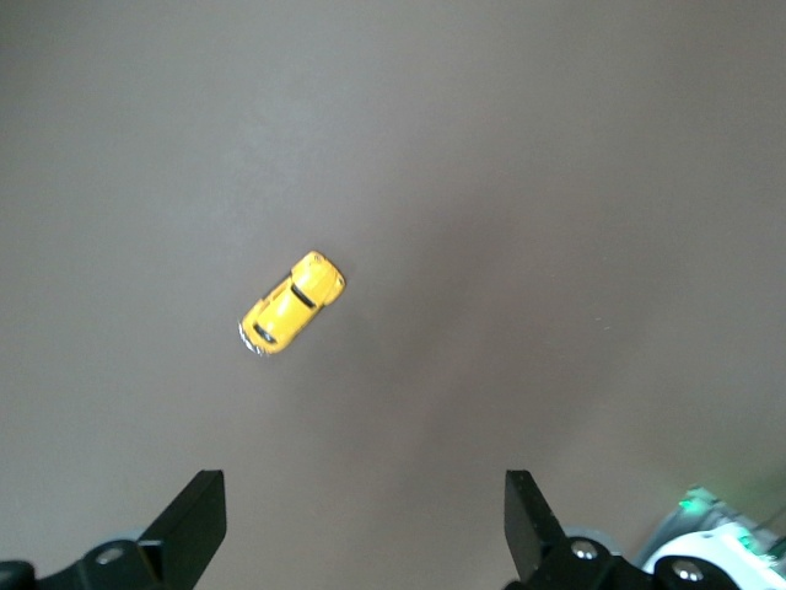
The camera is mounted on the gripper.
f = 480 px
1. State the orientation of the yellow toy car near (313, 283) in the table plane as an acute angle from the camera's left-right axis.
42°
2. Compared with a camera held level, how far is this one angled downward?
77°
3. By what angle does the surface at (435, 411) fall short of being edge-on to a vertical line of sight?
90°
